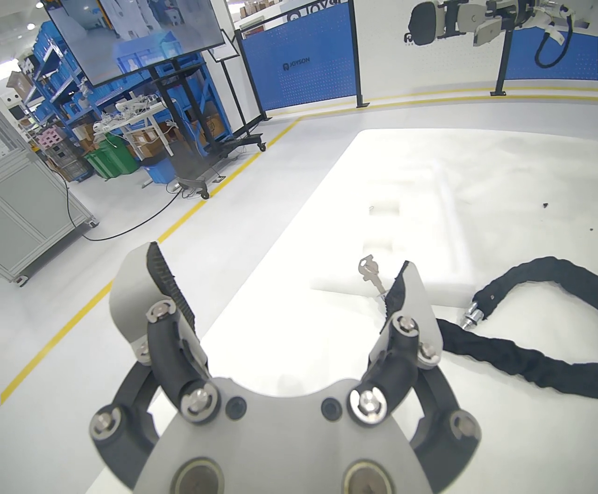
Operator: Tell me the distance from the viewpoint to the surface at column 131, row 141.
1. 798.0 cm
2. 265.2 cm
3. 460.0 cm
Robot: 2.
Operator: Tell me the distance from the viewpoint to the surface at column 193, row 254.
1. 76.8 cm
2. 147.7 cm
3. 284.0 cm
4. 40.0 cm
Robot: 2.
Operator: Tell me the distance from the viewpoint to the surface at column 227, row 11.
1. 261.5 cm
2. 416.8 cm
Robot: 1.
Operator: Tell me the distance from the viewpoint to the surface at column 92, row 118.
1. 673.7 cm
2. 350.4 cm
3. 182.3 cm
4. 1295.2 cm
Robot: 2.
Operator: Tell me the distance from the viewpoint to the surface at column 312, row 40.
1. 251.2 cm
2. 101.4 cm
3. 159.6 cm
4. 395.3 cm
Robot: 1.
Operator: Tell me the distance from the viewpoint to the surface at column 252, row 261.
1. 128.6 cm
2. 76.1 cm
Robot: 1.
